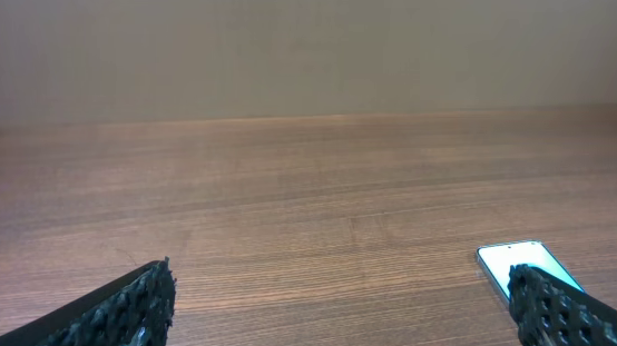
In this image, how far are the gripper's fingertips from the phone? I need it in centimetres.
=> 29.4 centimeters
